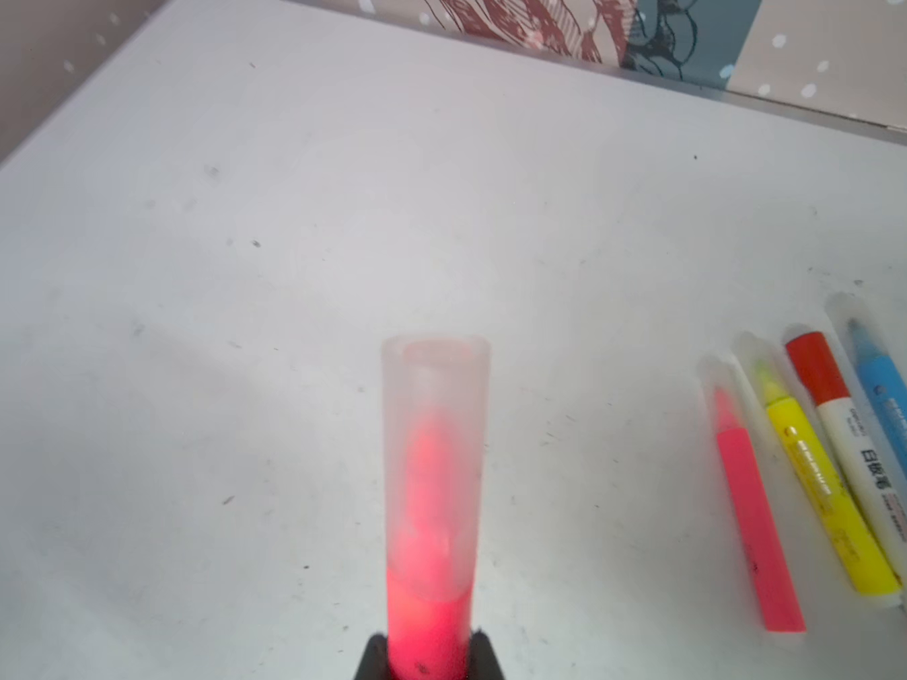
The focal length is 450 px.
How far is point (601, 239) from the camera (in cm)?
31.5
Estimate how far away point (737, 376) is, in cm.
26.6
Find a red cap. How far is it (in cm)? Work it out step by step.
Location: (809, 348)
Endpoints: (802, 336), (830, 400)
Apparent size = sqrt((830 - 802)^2 + (400 - 336)^2) = 70 px
True size: about 3.6 cm
Depth = focal length * true size / apparent size = 450 * 3.6 / 70 = 23.1 cm
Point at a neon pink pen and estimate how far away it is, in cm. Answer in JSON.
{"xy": [773, 581], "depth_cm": 21.5}
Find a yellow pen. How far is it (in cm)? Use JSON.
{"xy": [854, 542], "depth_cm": 21.6}
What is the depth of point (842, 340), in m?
0.264
